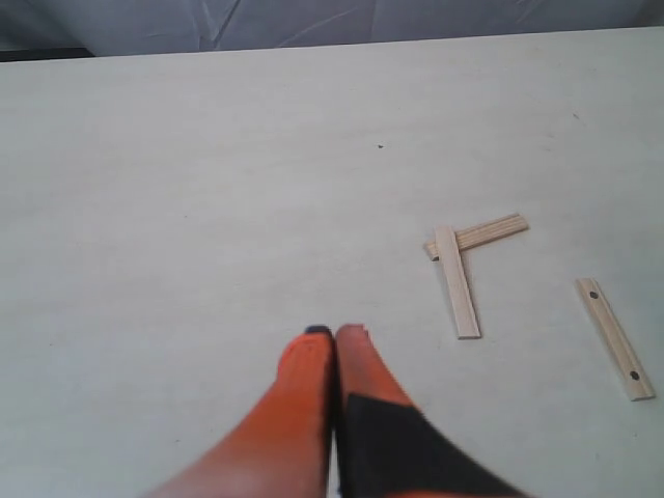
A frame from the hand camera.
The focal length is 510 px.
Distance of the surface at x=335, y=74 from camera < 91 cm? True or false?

true

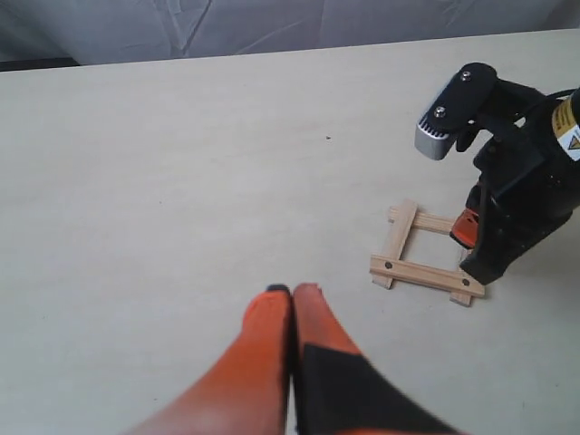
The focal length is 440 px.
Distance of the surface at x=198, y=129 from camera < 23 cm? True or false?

false

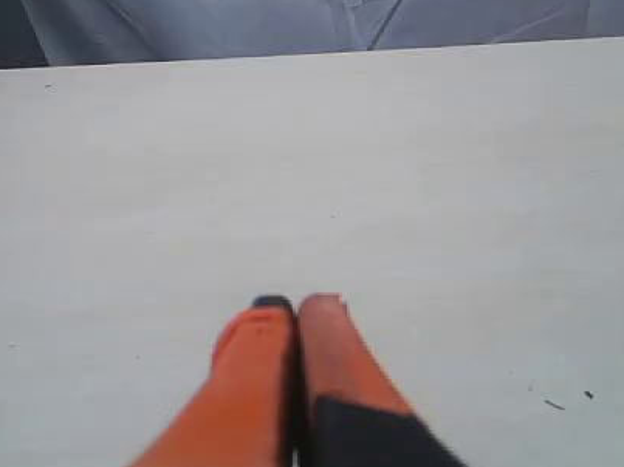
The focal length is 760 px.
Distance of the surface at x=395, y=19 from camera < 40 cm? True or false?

false

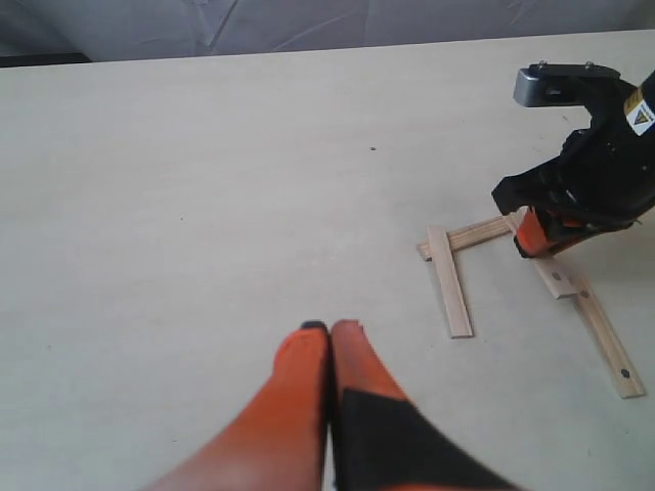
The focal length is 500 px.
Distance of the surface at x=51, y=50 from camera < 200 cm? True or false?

true

